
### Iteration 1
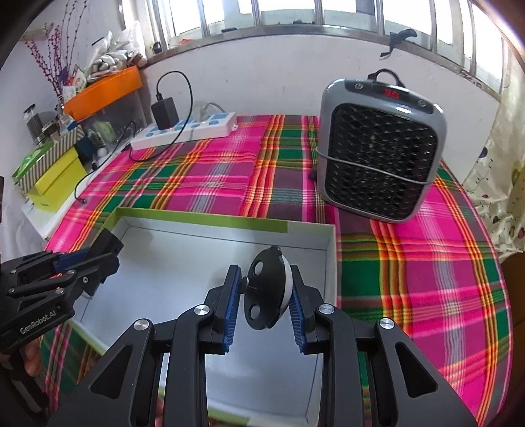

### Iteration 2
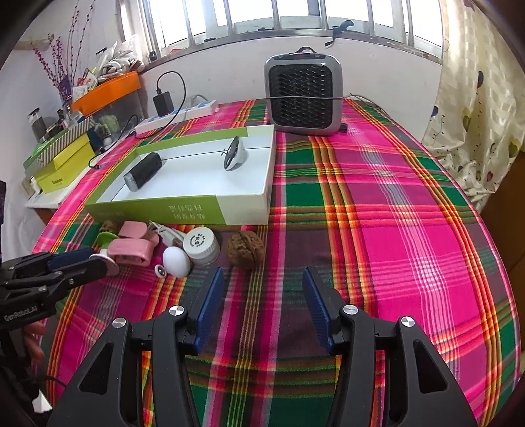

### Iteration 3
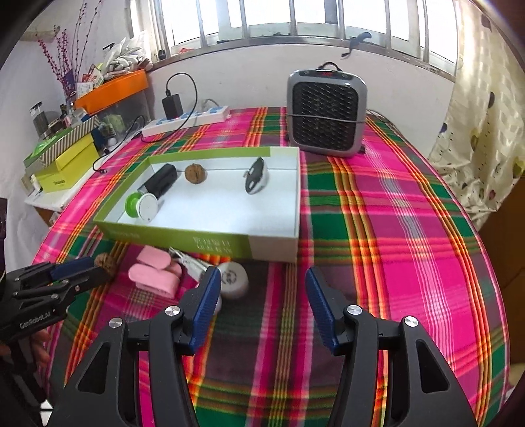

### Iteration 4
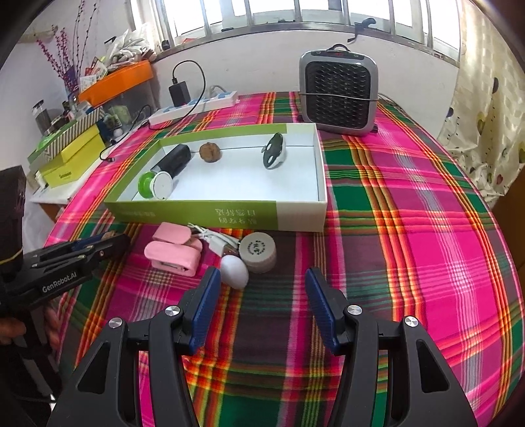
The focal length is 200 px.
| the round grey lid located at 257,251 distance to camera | 14.3 cm |
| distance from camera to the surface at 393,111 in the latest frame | 36.1 cm |
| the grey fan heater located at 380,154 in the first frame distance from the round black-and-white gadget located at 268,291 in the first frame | 13.5 cm |
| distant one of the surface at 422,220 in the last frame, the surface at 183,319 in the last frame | the surface at 422,220 in the last frame |
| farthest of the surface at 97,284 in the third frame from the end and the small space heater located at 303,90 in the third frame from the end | the small space heater located at 303,90 in the third frame from the end |
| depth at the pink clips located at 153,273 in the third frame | 15.0 cm |
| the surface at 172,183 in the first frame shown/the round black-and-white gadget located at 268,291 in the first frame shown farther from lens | the surface at 172,183 in the first frame shown |
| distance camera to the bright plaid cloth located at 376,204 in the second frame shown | 17.6 cm |
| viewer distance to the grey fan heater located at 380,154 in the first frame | 13.6 cm |
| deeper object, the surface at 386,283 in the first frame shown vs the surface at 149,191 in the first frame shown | the surface at 149,191 in the first frame shown |
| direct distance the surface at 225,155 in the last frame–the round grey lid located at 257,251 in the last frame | 16.9 cm |
